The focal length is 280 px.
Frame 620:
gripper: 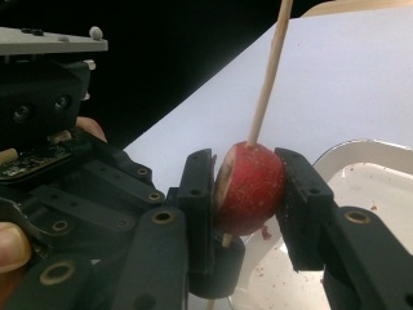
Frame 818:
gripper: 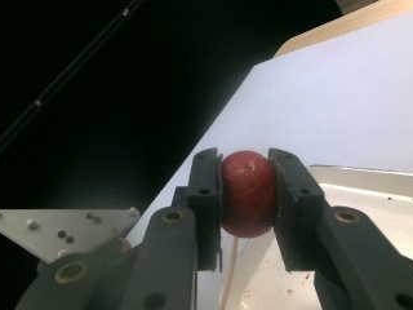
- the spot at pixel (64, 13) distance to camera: 1024 mm
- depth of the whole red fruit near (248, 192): 89 mm
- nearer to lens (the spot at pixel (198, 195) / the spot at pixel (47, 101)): the spot at pixel (198, 195)
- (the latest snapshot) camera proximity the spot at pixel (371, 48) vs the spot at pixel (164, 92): the spot at pixel (371, 48)
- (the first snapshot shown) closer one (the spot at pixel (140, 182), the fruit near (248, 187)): the fruit near (248, 187)
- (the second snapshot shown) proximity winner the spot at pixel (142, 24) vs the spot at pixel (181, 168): the spot at pixel (181, 168)
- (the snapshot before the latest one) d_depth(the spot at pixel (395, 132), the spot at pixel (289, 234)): 131 mm
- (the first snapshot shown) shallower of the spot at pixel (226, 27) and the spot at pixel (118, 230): the spot at pixel (118, 230)
